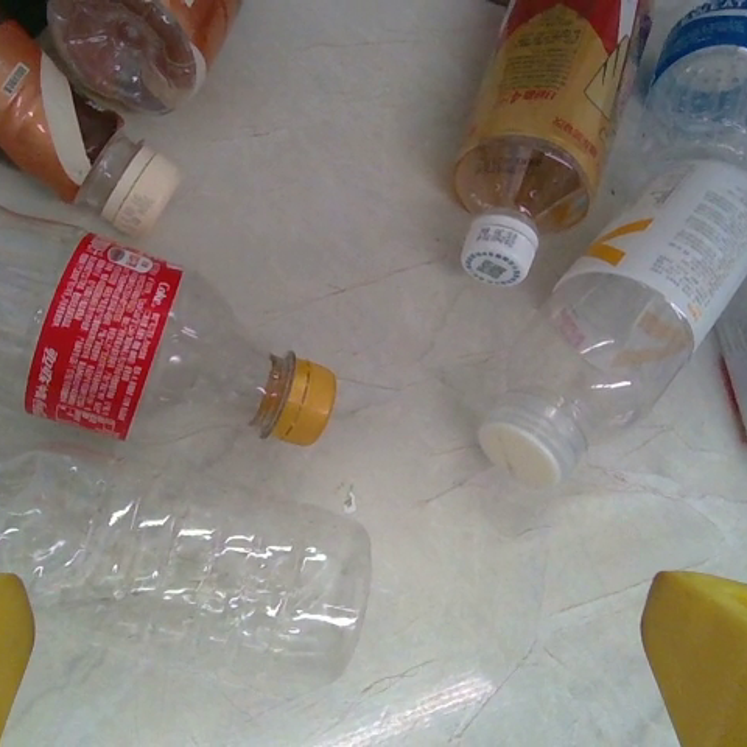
Counting only the direction the gripper points, the white-labelled bottle at (621, 319) is ahead of the jaw tips by 7 in.
Measured from the fingertips, the red-labelled bottle at (77, 335) is 5 in away.
In the left-right direction, the white-labelled bottle at (621, 319) is displaced from the claw by 5 in right.
